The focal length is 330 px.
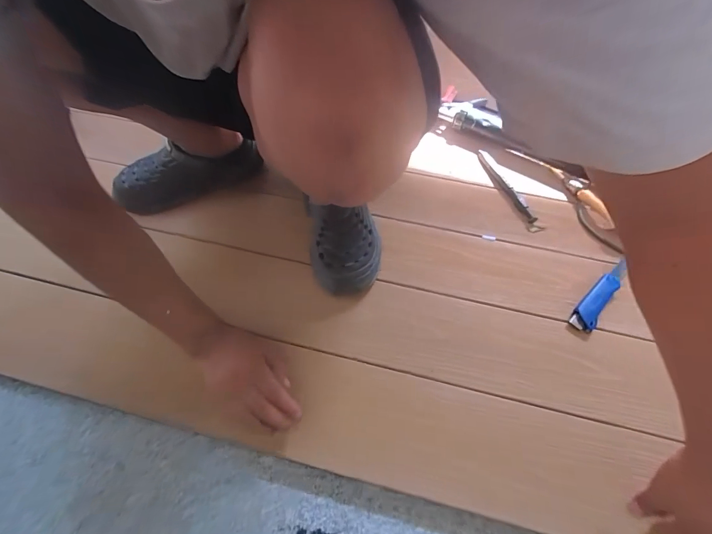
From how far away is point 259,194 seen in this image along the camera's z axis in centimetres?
70.2

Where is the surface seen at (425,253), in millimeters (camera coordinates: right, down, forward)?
(128, -25, 604)

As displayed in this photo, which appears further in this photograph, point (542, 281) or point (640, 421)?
point (542, 281)

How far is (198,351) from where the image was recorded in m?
0.426

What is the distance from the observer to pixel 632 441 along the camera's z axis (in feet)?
1.459

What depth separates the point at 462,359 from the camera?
0.526 metres

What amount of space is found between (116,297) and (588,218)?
81.3 cm

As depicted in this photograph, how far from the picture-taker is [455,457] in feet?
1.501

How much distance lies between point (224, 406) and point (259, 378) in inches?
2.16

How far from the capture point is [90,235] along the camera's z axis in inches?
14.28

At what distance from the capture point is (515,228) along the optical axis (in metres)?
0.661

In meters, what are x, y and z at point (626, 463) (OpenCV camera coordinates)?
(0.358, 0.260, 0.438)

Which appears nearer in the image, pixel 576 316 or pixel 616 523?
pixel 616 523

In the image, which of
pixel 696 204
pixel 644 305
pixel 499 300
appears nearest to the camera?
pixel 696 204

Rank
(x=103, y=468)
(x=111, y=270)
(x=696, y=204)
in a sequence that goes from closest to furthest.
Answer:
(x=696, y=204) → (x=111, y=270) → (x=103, y=468)

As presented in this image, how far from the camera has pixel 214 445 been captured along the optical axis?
0.447 meters

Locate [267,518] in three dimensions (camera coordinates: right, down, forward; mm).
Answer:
(-110, 312, 411)

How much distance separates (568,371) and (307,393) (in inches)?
15.64

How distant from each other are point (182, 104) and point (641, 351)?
0.786 meters

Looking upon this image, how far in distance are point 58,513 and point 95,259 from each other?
1.063 ft

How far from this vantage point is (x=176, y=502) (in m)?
0.415

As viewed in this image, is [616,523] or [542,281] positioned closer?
[616,523]

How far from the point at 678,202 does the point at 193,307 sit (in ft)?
1.599
